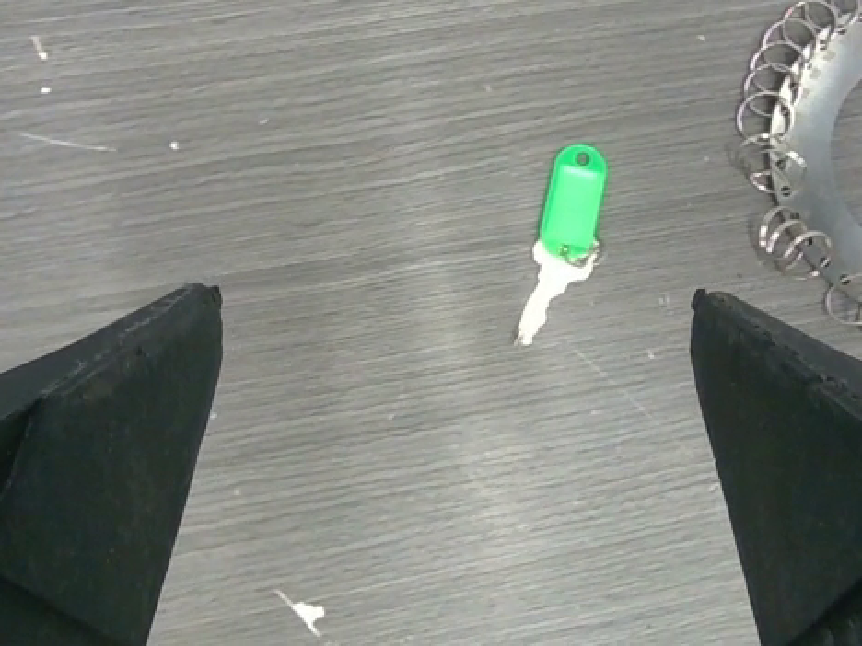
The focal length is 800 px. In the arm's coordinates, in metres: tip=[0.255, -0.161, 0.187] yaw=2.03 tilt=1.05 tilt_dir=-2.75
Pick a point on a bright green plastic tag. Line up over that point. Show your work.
Bright green plastic tag: pixel (570, 216)
Spot straight below the gripper: (411, 330)
Error right in the picture ≈ 0.062 m
Error up in the picture ≈ 0.045 m
Picture right, in the arm's axes = (cos(yaw), sin(yaw)) = (cos(2.03), sin(2.03)) = (-0.443, 0.896)
Picture up, in the arm's axes = (-sin(yaw), cos(yaw)) = (-0.896, -0.443)
Move = error right × picture right + error up × picture up = 0.062 × (-0.443, 0.896) + 0.045 × (-0.896, -0.443) = (-0.068, 0.036) m
New position = tip + move = (0.255, -0.161) + (-0.068, 0.036) = (0.187, -0.125) m
Length of the move = √((-0.068)² + 0.036²) = 0.077 m
Lined up to begin with (within 0.02 m)? 0.077 ≥ 0.02, so no
